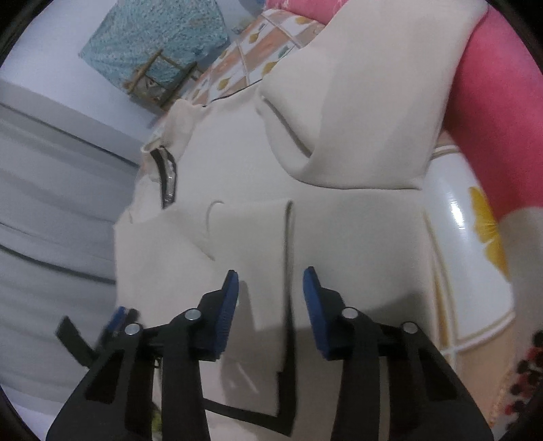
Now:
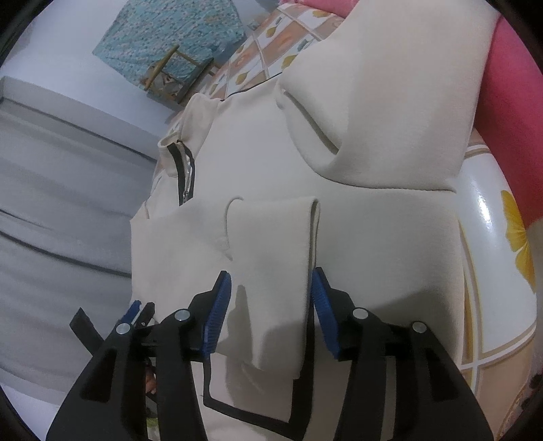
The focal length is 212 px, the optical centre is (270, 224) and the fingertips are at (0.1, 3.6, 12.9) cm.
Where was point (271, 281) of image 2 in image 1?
[252, 279]
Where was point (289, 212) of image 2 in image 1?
[267, 214]
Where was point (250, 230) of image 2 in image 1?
[230, 231]
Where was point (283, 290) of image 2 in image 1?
[264, 287]
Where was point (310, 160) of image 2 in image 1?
[285, 164]
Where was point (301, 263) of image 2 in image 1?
[279, 261]
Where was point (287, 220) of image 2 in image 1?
[265, 221]
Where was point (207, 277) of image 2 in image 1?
[190, 279]
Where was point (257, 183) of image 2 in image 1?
[236, 186]
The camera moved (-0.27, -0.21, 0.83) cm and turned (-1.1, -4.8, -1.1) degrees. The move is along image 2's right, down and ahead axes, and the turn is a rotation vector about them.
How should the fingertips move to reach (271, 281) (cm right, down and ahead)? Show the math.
Match in image 1: (252, 279)
Lens distortion: small
With the camera's turn undone = (252, 279) rotated by (1.1, 4.8, 1.1) degrees = (269, 274)
Disparity in y = 274 - 281 = -7 px, too small to triangulate
Depth by eye ≈ 12.6 cm
Right of the camera = (x - centre x) × depth / focal length = (271 - 270) × 12.6 / 212 = 0.1 cm
Down from the camera = (y - centre y) × depth / focal length = (281 - 224) × 12.6 / 212 = 3.4 cm
Offset = (right, down, depth) - fingertips = (0.1, 3.4, 12.6) - (0.1, 3.6, 12.9) = (0.0, -0.2, -0.3) cm
Would the fingertips close on that exact spot? yes
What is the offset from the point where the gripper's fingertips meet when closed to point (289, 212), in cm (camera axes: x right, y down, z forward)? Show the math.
Match in image 1: (267, 214)
Lens distortion: small
With the camera's turn undone = (267, 214) rotated by (1.1, 4.8, 1.1) degrees = (285, 210)
Disparity in x = 285 - 289 = -4 px, too small to triangulate
Depth by eye ≈ 12.6 cm
Right of the camera = (x - centre x) × depth / focal length = (289 - 270) × 12.6 / 212 = 1.1 cm
Down from the camera = (y - centre y) × depth / focal length = (212 - 224) × 12.6 / 212 = -0.7 cm
Offset = (right, down, depth) - fingertips = (1.1, -0.7, 12.6) - (0.1, 3.6, 12.9) = (1.0, -4.3, -0.3) cm
Would the fingertips close on that exact spot? no
